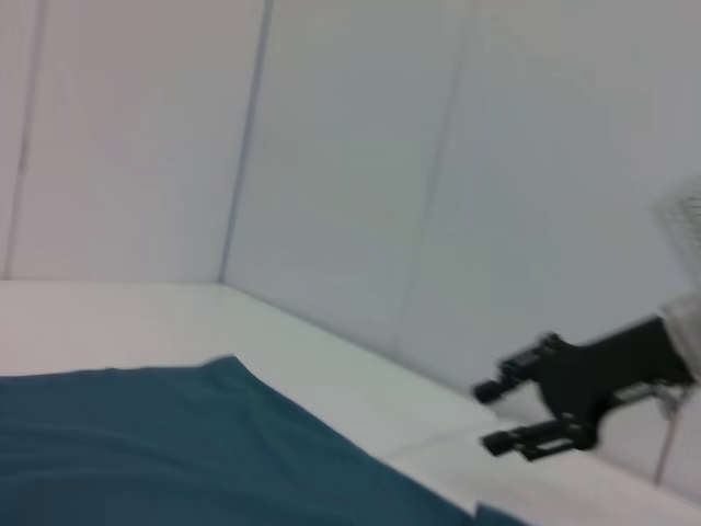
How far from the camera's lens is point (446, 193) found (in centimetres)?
97.1

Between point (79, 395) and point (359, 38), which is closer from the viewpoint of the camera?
point (79, 395)

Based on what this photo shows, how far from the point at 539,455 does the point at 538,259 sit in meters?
0.38

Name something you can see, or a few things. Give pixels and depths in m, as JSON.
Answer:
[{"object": "pale wall", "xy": [351, 164], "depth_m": 1.075}]

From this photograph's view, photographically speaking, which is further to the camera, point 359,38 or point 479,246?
point 359,38

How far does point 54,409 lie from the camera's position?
0.59 meters

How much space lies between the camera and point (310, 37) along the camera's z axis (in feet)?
3.69

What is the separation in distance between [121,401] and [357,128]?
602 millimetres

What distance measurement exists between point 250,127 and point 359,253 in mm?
332

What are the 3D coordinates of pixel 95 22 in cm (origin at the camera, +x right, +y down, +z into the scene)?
(-34.6, -34.3, 94.2)

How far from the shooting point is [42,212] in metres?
0.95

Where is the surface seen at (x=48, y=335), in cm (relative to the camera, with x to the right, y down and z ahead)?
(-33.8, 7.8, 77.1)

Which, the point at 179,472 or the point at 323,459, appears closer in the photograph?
the point at 179,472

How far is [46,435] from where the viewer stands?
543 millimetres

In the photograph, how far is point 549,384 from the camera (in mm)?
551

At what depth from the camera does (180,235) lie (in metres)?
1.15

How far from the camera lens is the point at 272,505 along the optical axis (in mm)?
515

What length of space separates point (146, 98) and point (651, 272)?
0.76 m
